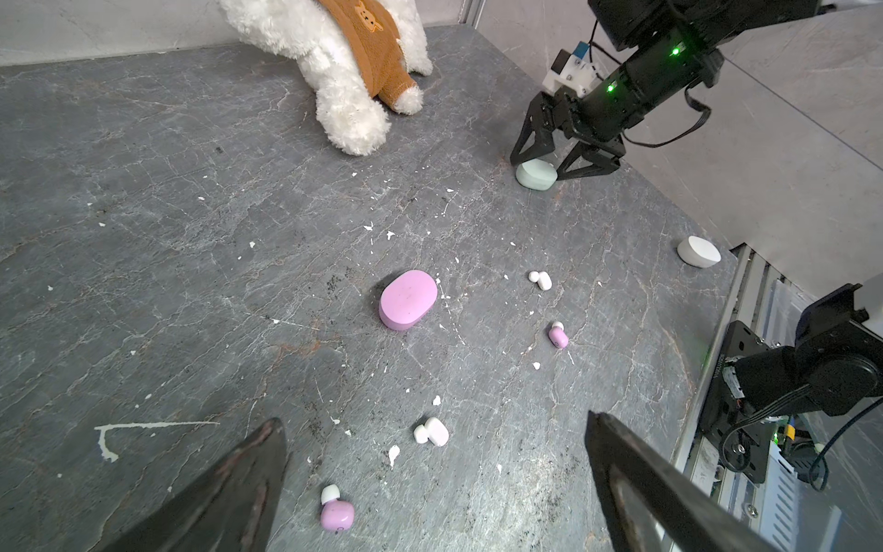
> Imagine the robot picked up the white earbud at pixel (432, 431) and placed it at the white case at pixel (698, 251). Would it have moved the object closer to the camera or farther from the camera?
Farther
> Does sliding the closed pink charging case at pixel (408, 298) across to the white case at pixel (698, 251) bring it closer to the camera or take it farther from the camera?
Farther
> Toward which side of the frame must the pink earbud at pixel (337, 511) be moved to get to the white case at pixel (698, 251)? Say left or right.
Right
> In this wrist-camera shot, is the white earbud at pixel (432, 431) to the right or the left of the white case at pixel (698, 251)?
Left
